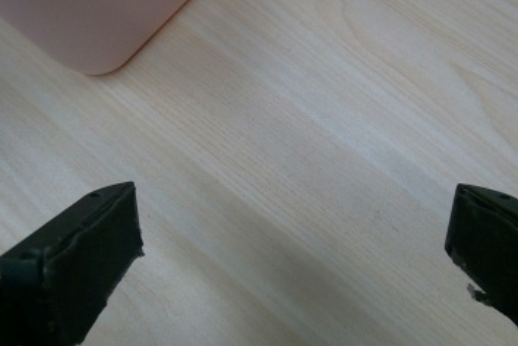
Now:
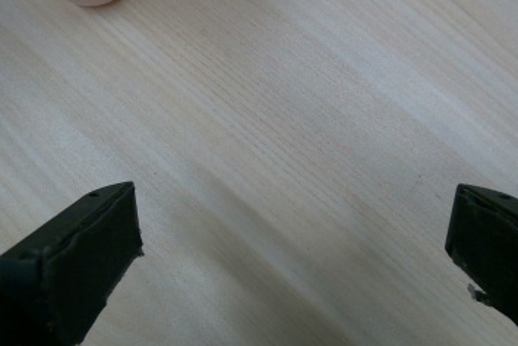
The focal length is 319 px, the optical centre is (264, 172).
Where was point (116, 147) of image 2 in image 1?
hidden
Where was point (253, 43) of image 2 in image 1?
[234, 103]
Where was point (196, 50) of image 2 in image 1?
[185, 110]
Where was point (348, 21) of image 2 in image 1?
[312, 84]
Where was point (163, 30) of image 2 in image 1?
[156, 93]
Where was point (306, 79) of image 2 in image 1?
[279, 133]
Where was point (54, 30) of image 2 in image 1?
[62, 94]
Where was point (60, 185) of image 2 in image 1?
hidden
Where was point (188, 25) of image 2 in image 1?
[178, 89]
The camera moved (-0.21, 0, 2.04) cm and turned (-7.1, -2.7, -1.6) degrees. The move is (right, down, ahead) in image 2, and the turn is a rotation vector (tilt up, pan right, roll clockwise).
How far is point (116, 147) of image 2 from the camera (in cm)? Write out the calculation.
In image 1: hidden, so can't triangulate
Depth ≈ 12.9 cm
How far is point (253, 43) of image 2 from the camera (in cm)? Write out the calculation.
In image 1: (234, 103)
Lens distortion: small
Corrected for the turn = (234, 103) rotated by (7.1, 2.7, 1.6) degrees = (251, 60)
Parallax in y = 60 - 43 = 17 px
Pixels from centre = 60 - 172 = -112 px
Depth = (focal length * move down - pixels from centre * move ahead) / parallax = (319 * 0 - (-112) * 2.04) / 17 = (0 - (-228.48)) / 17 = 228.48 / 17 = 13.4 cm
